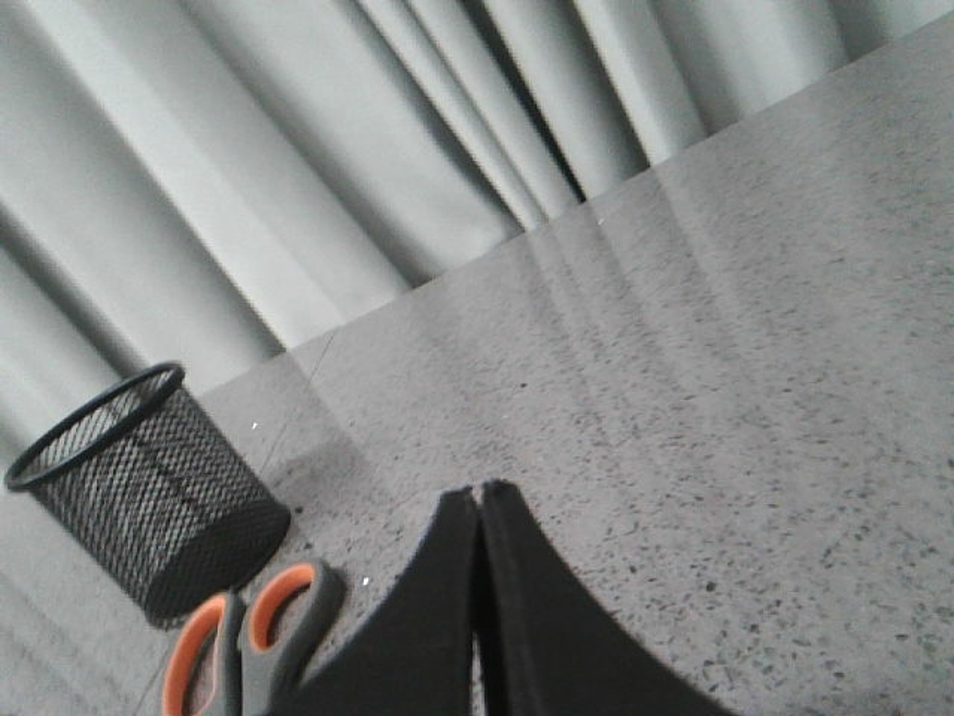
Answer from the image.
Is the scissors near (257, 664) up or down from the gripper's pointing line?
Down

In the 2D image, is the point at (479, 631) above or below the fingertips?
Below

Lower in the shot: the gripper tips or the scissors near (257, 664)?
The scissors near (257, 664)

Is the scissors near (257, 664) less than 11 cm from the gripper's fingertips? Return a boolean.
False

